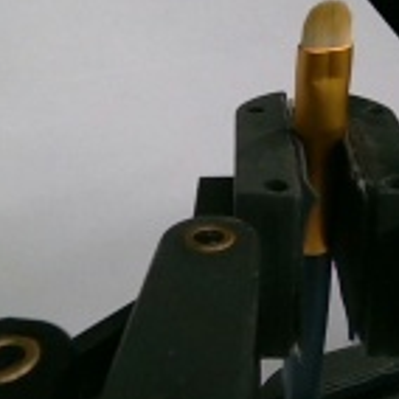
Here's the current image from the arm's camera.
<question>In this image, is the gold ferrule at [324, 94] over 2.5 inches away from the camera? (yes/no)</question>
<answer>yes</answer>
<question>camera to the point at [358, 85] distance pls
Roughly is fine.</question>
<answer>15 inches, roughly.</answer>
<question>The point at [313, 167] is how far from the point at [265, 29]? Roughly is fine.</question>
<answer>The distance is about 11 inches.</answer>
<question>Find the distance between the point at [299, 198] and the camera. Roughly is fine.</question>
<answer>3 inches, roughly.</answer>
<question>Estimate the distance between the camera and the point at [12, 102]. Roughly is fine.</question>
<answer>It's about 9 inches away.</answer>
<question>So how far away from us is the point at [40, 97] in this picture? Roughly is fine.</question>
<answer>Estimated at 9 inches.</answer>
<question>quick check: the point at [313, 167] or the point at [265, 29] closer to cam?</question>
<answer>The closer one is the point at [313, 167].</answer>
